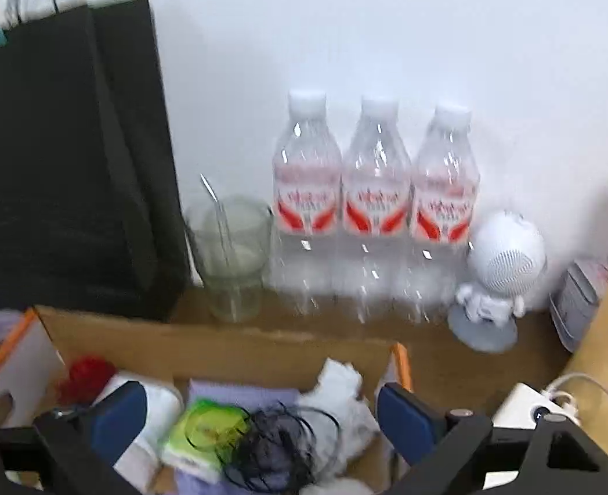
The surface at (137, 38) is at a depth of 33 centimeters.
Of the surface at (533, 414) and the surface at (383, 232), the camera is farther from the surface at (383, 232).
The depth of the surface at (236, 280) is 43 centimeters.
As for the surface at (134, 407) and the surface at (460, 362), the farther away is the surface at (460, 362).
The distance between the lens and the surface at (482, 269) is 39 centimeters.
